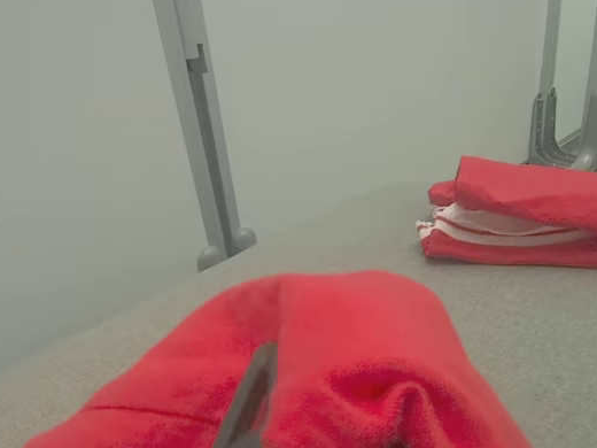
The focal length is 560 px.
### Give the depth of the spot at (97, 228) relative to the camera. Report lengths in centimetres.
Roughly 69.6 cm from the viewpoint.

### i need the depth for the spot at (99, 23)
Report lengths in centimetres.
I'd say 65.9 cm.

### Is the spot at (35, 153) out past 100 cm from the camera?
no

